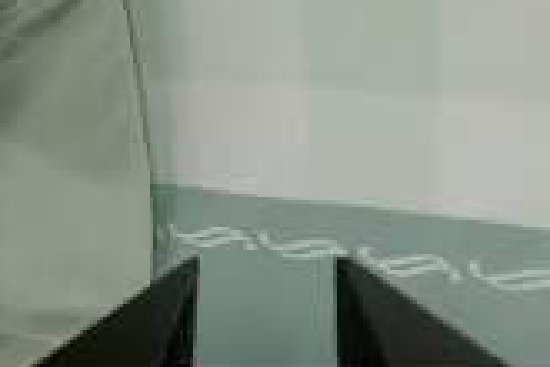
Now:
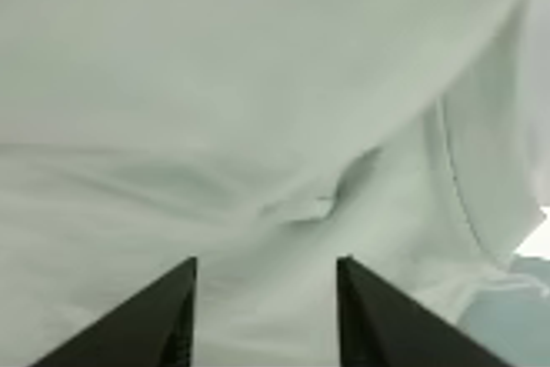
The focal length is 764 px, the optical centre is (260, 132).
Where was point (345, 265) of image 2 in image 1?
on the gripper
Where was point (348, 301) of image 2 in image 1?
on the gripper
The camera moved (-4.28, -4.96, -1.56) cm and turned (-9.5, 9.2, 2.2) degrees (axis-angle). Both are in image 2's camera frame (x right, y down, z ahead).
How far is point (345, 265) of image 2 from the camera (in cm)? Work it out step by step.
Match in image 1: it moves with the camera, so can't triangulate
Estimated depth ≈ 19.1 cm
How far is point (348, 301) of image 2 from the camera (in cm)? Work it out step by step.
Match in image 1: it moves with the camera, so can't triangulate
Estimated depth ≈ 18.0 cm
